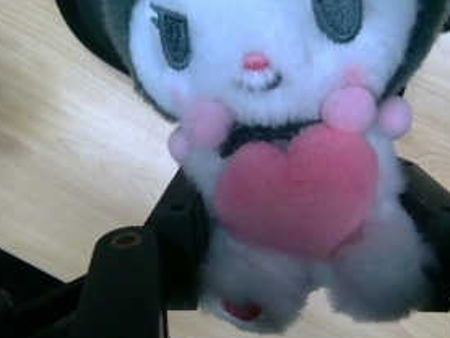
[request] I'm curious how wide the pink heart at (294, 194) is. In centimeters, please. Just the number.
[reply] 2.8
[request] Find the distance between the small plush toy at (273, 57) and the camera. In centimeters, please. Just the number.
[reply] 5.9
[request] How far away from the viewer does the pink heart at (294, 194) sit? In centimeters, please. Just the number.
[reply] 6.4
